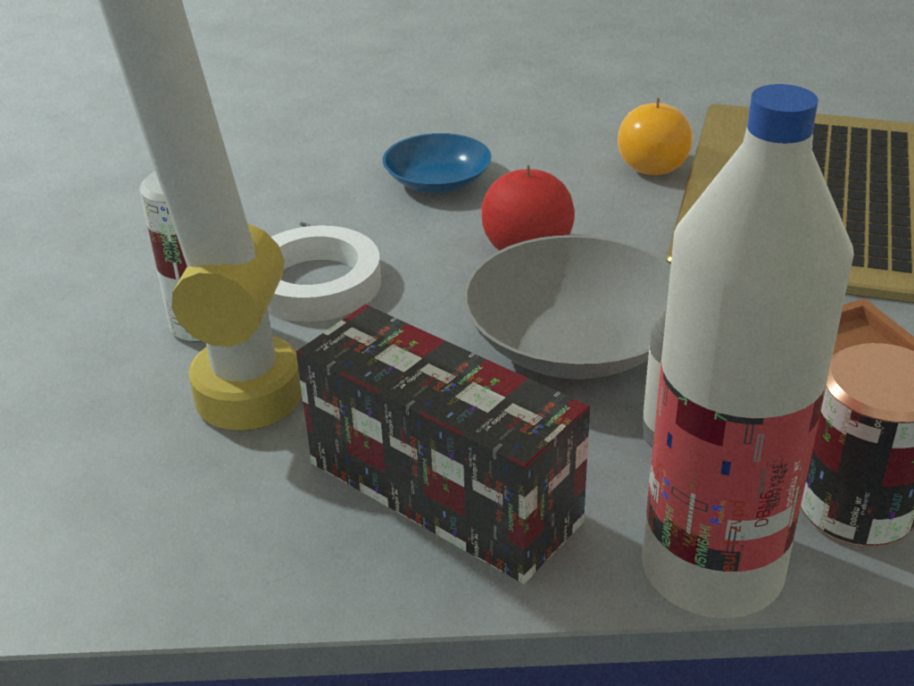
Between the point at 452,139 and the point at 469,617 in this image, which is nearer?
the point at 469,617

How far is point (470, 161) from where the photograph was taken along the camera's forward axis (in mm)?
1129

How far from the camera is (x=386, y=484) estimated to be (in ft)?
2.46

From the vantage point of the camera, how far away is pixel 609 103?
1.25 meters

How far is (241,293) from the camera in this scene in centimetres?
75.8

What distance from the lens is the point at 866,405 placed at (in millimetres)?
663

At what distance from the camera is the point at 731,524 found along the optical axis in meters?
0.63

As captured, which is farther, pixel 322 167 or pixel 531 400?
pixel 322 167

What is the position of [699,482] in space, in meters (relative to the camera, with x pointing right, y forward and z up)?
(0.132, 0.625, -0.076)

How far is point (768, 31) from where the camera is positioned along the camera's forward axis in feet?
4.59

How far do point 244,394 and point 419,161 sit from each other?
41.1 cm

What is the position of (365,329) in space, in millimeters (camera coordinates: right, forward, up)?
(-60, 755, 9)

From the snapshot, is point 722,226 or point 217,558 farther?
point 217,558

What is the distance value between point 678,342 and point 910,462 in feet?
0.62

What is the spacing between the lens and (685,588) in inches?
26.59

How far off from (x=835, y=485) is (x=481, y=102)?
0.69m

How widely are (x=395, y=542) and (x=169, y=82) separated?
0.32 m
